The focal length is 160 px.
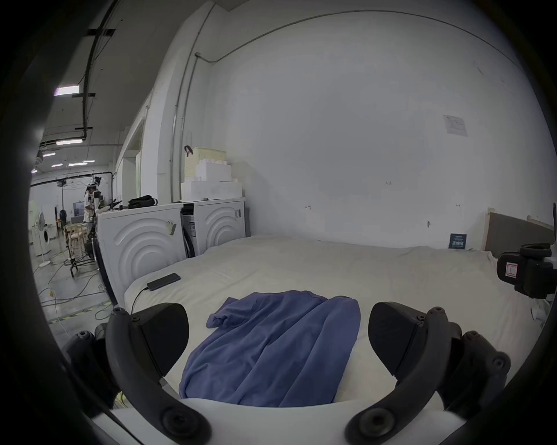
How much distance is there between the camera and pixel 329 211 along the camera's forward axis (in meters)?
1.265

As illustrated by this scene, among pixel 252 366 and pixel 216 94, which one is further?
pixel 216 94

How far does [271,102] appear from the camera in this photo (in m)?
1.346

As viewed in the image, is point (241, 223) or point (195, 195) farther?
point (241, 223)

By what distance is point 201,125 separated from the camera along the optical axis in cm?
182.7

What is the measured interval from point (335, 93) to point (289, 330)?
1.590 metres

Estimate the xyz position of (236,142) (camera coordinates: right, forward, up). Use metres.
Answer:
(-0.461, 1.620, 0.888)

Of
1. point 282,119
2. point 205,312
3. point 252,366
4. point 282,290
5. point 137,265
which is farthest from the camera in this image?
point 282,119

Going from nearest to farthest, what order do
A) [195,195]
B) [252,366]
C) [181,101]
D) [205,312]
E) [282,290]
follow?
[252,366]
[205,312]
[282,290]
[195,195]
[181,101]

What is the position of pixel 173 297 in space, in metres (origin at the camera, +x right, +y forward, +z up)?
(-0.406, 0.505, -0.285)

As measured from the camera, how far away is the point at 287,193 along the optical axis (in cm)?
142.7

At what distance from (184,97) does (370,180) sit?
7.752 feet

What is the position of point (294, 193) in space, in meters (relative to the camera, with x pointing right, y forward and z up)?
(0.133, 1.391, 0.260)

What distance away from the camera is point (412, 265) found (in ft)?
2.162

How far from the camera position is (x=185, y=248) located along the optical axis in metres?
1.003

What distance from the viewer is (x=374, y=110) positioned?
0.936 meters

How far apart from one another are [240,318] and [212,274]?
36.4 cm

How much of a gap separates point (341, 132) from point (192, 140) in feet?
5.797

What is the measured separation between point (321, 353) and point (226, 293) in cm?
40.2

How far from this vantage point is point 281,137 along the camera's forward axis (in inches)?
53.78

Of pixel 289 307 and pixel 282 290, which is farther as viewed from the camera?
pixel 282 290

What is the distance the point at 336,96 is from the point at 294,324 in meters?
1.553

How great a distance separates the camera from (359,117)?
1.009 m
